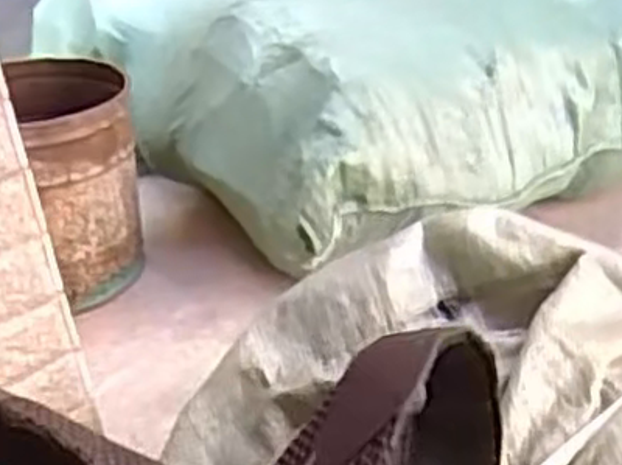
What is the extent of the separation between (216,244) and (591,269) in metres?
0.979

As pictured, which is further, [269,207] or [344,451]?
[269,207]

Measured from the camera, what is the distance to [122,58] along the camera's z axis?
5.691ft

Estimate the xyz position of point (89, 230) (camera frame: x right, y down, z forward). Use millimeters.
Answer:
(-322, -3, 1542)

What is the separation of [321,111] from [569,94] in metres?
0.424

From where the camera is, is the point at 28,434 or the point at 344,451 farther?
the point at 28,434

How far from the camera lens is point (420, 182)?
1.438 metres

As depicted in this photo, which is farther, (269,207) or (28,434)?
(269,207)

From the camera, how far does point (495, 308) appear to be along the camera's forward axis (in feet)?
3.156

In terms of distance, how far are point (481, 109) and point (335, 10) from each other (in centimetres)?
26.4

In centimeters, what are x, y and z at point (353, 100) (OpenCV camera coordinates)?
(5.9, -18.3, 144.6)

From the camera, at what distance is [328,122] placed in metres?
1.394

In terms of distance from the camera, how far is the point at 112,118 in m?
1.480

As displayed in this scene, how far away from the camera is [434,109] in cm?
146.7

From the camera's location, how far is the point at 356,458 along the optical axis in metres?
0.273

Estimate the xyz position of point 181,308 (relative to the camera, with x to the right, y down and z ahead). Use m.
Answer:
(-0.191, 0.112, 1.565)

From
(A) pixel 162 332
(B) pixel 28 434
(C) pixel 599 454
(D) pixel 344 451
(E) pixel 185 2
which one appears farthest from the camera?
(E) pixel 185 2

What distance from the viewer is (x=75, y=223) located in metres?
1.516

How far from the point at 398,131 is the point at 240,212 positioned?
0.261m

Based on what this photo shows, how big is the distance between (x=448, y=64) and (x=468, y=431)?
124.3cm

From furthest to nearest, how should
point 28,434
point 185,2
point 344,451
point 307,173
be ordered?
point 185,2
point 307,173
point 28,434
point 344,451

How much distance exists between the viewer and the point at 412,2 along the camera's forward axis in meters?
1.638

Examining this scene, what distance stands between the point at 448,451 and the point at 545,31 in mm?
1374
